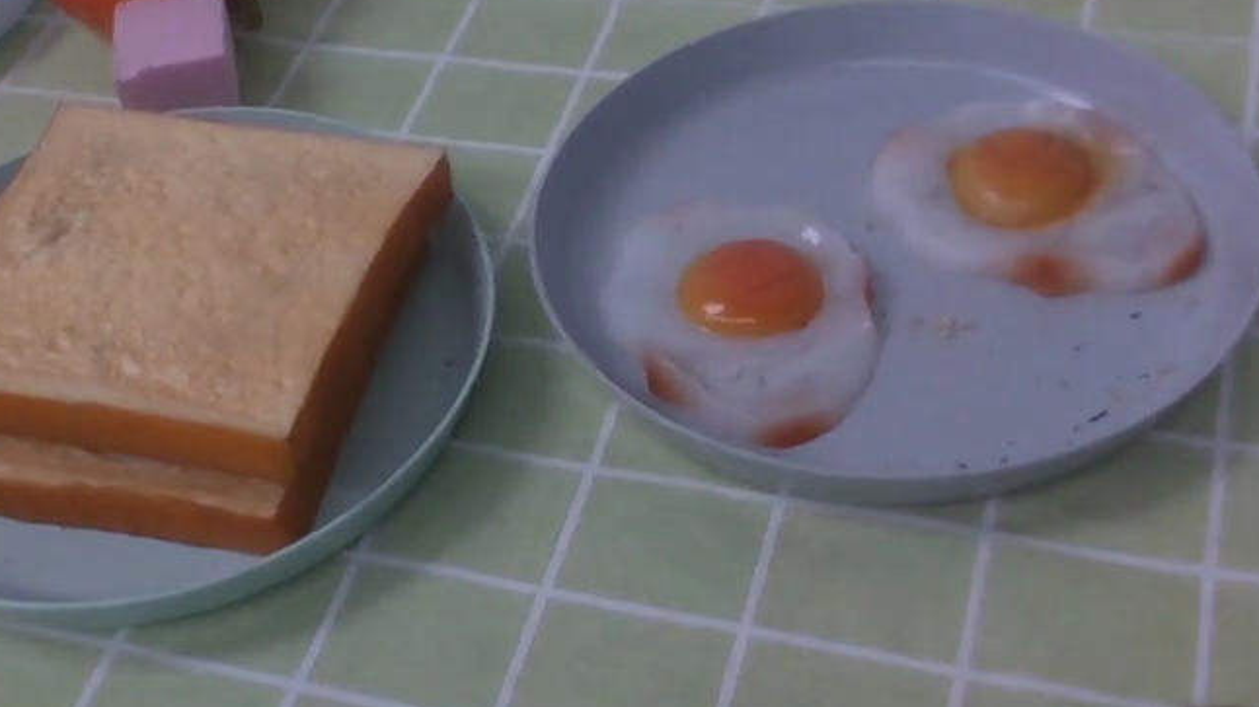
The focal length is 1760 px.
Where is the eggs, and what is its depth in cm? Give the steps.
Position in the image: (749, 306)
Edges: (606, 323), (880, 331)
Span in the image = √((880 - 606)² + (331 - 323)²) = 274 px
Physical span ≈ 7.1 cm
Distance = focal length · physical span / span in the image = 1760 · 7.1 / 274 = 45.6 cm
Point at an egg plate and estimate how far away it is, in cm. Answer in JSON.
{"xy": [1207, 316], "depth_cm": 44.4}
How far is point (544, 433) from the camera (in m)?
0.453
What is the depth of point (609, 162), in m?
0.507
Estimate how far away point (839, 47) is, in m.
0.528
